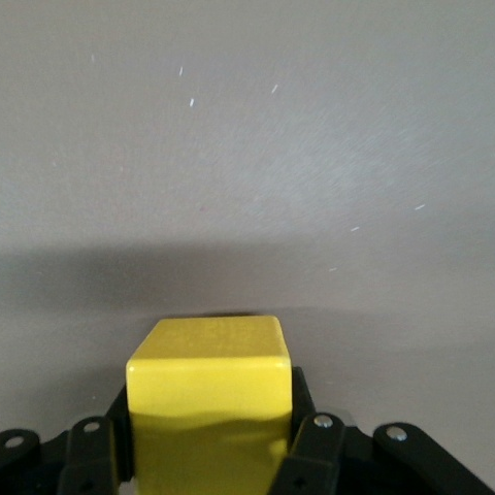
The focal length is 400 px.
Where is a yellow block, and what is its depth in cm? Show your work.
Position in the image: (208, 378)
Edge pixels: (129, 405), (291, 405)
Size in the image = 291 − 129 = 162 px
Actual size ≈ 5.0 cm
Depth = focal length × actual size ÷ size in the image = 400 × 5.0 ÷ 162 = 12.3 cm
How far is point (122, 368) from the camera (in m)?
0.174
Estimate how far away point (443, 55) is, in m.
0.169
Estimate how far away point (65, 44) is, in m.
0.165
